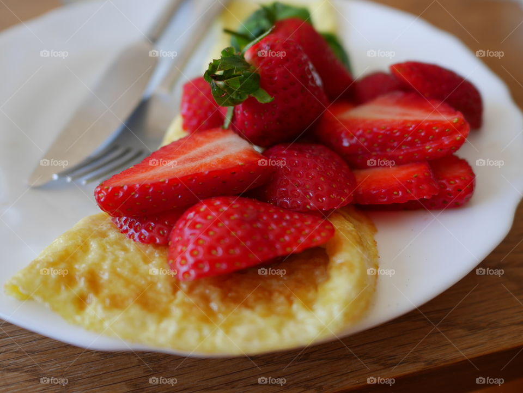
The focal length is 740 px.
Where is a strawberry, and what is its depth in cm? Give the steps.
Location: (184, 175)
Edge pixels: (97, 200), (262, 156)
Span in the image = √((262 - 97)² + (200 - 156)²) = 171 px
Actual span ≈ 4.3 cm
Distance from the camera = focal length × actual span / span in the image = 740 × 4.3 / 171 = 18.6 cm
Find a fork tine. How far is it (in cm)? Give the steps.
Location: (86, 162)
Edge pixels: (53, 179), (117, 146)
Span in the image = √((117 - 53)² + (179 - 146)²) = 72 px
Actual span ≈ 2.3 cm
Distance from the camera = focal length × actual span / span in the image = 740 × 2.3 / 72 = 23.6 cm
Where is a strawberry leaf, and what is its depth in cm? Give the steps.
Location: (234, 80)
Edge pixels: (211, 62), (264, 103)
Span in the image = √((264 - 211)² + (103 - 62)²) = 67 px
Actual span ≈ 1.7 cm
Distance from the camera = focal length × actual span / span in the image = 740 × 1.7 / 67 = 18.8 cm
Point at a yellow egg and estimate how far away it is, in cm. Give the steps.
Location: (204, 305)
Edge pixels: (8, 286), (370, 294)
Span in the image = √((370 - 8)² + (294 - 286)²) = 362 px
Actual span ≈ 8.6 cm
Distance from the camera = focal length × actual span / span in the image = 740 × 8.6 / 362 = 17.6 cm
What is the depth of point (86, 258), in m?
0.181
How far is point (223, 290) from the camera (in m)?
0.177
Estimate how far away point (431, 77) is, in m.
0.224
